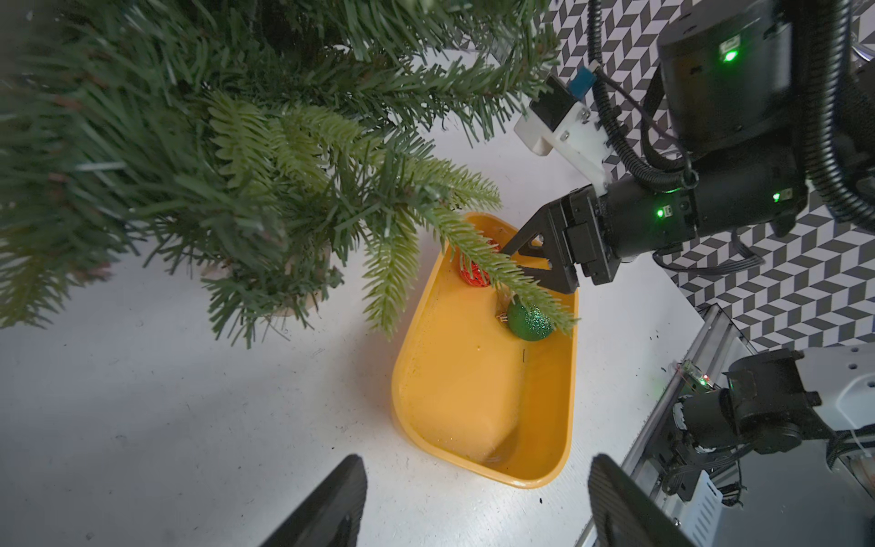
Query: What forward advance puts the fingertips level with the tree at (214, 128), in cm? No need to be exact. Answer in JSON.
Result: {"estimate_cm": 4}
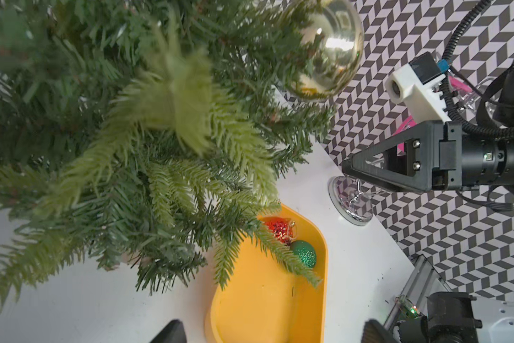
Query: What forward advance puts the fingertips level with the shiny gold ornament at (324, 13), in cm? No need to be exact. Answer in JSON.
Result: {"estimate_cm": 9}
